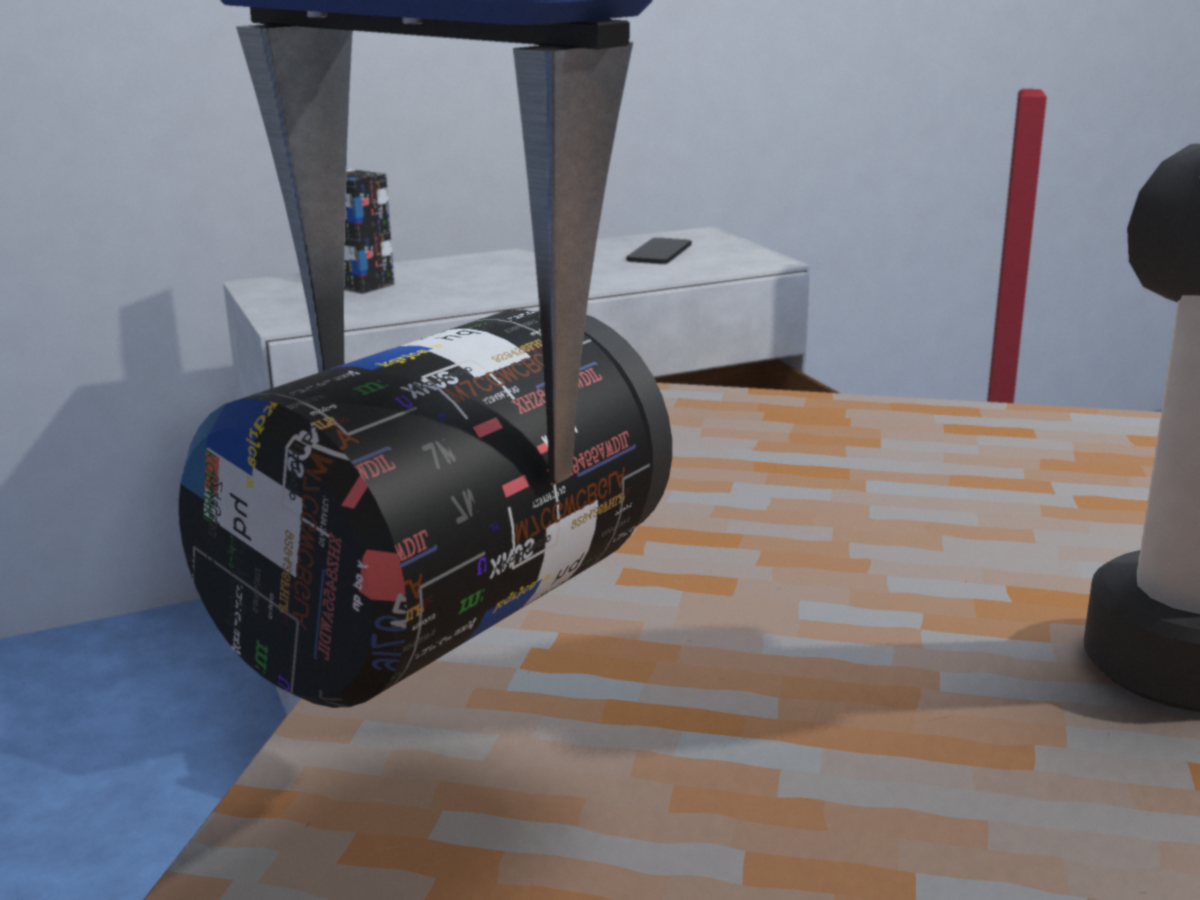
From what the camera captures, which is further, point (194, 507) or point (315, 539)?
point (194, 507)

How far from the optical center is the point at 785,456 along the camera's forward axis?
747mm

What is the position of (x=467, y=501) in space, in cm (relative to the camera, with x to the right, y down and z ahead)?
(-3.5, 1.3, 34.6)

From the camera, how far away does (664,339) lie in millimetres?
1900

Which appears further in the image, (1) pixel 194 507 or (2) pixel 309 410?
(1) pixel 194 507

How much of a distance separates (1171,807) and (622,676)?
205 millimetres

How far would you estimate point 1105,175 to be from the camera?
116.43 inches

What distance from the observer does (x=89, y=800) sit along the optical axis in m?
1.880

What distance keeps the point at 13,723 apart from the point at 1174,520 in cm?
197.0

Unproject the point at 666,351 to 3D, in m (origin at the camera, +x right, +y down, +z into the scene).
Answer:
(0.096, -0.142, 1.908)

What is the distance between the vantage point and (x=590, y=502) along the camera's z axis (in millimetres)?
386

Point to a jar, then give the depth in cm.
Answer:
(412,501), 33.2 cm

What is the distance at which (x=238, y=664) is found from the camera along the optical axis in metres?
2.218

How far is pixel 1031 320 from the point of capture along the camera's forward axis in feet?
9.890

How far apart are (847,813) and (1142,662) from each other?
141 millimetres

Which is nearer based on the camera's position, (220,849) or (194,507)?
(194,507)

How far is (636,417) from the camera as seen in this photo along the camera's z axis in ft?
1.323

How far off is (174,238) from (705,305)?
918 mm
